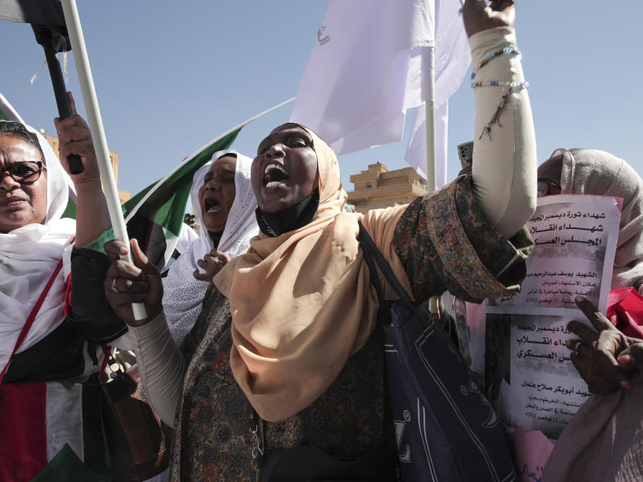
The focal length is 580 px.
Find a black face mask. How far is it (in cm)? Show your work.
Location: (288, 216)
Endpoints: (260, 228), (319, 203)
Size in the image = √((319 − 260)² + (228 − 203)²) = 64 px
Physical size ≈ 12.3 cm
Distance from the camera = focal length × physical size ÷ size in the image = 580 × 12.3 ÷ 64 = 111.5 cm
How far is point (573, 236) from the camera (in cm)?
88.8
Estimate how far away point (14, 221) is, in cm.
135.5
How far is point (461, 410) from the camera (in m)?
0.867
